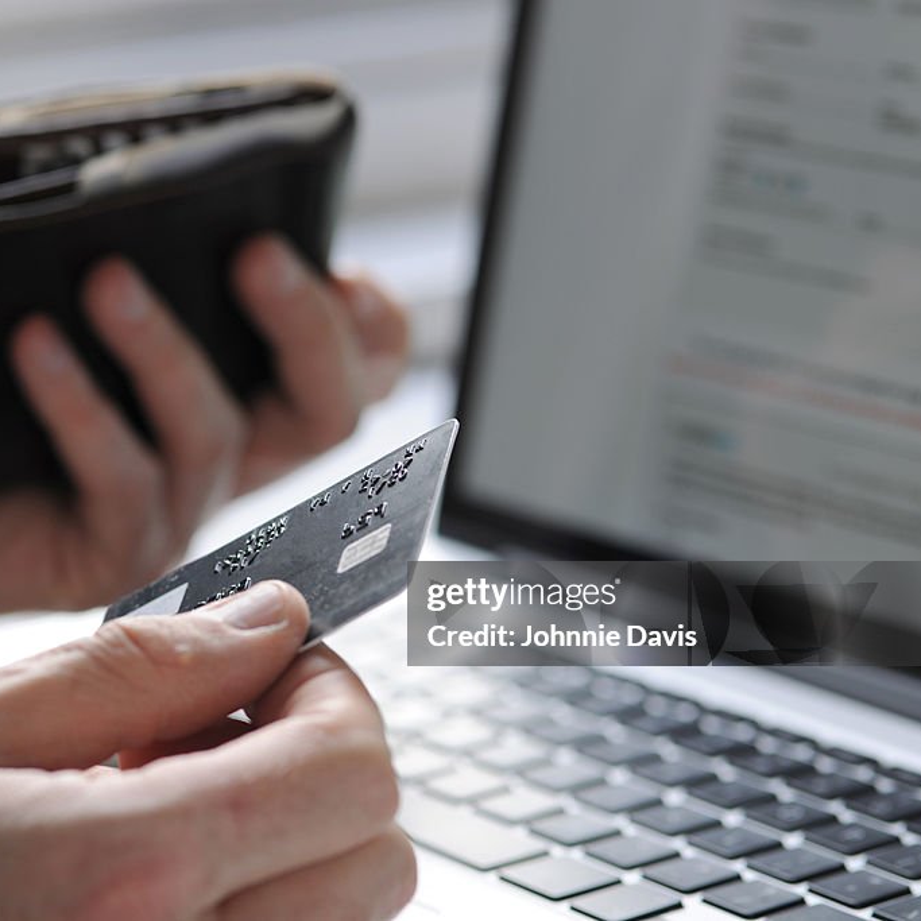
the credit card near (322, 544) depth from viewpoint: 0.478m
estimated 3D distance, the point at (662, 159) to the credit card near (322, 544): 0.242m
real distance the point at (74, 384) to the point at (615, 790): 0.207m
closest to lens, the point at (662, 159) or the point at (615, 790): The point at (615, 790)
